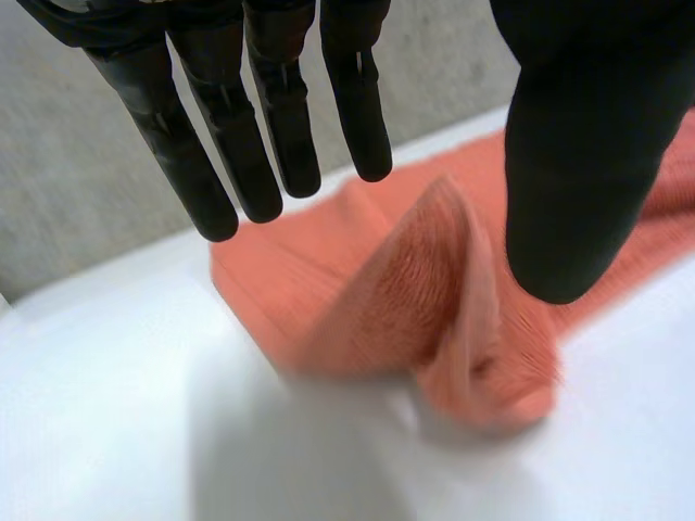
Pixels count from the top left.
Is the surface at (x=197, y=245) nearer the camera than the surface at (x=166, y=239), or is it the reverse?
The surface at (x=197, y=245).
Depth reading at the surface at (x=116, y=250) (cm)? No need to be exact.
~60 cm.
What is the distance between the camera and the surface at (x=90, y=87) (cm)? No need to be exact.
~54 cm.
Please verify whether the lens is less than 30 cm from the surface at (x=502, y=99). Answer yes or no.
No.
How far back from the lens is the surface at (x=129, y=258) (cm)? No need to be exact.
~57 cm.
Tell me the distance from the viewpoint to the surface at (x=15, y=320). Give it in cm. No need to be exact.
~48 cm.
